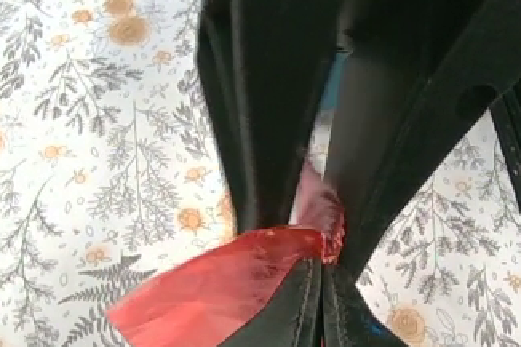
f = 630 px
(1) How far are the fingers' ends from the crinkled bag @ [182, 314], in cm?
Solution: around 4.0 centimeters
